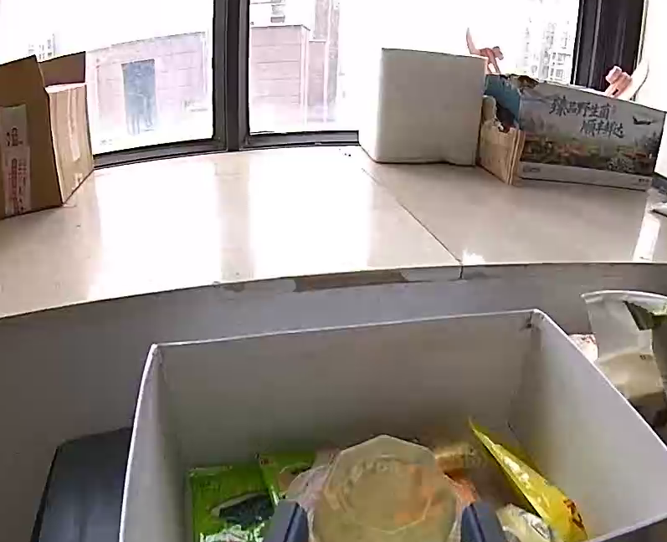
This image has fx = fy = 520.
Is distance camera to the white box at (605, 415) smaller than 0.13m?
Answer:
no
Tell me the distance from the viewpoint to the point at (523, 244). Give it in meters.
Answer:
Approximately 0.483m.
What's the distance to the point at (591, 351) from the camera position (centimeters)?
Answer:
The camera is 38.9cm from the point at (591, 351).
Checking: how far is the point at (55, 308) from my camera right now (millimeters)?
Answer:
Somewhere near 367mm.
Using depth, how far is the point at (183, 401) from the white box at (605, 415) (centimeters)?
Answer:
My estimate is 28.9cm.
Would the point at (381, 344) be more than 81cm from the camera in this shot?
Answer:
no
